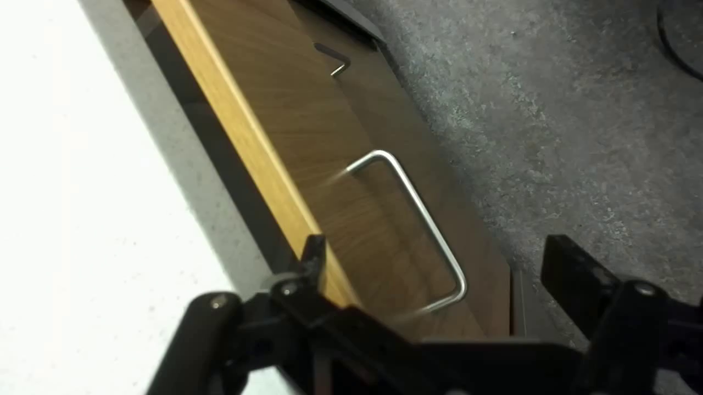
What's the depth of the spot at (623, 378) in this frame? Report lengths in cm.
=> About 7.4 centimeters.
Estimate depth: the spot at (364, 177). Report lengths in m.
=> About 0.268 meters.
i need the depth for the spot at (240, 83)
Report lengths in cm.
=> About 19.9 centimeters.
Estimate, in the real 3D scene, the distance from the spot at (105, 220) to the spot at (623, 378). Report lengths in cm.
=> About 20.1 centimeters.
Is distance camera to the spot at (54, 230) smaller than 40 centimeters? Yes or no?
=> Yes.
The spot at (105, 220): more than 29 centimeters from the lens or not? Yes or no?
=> No.
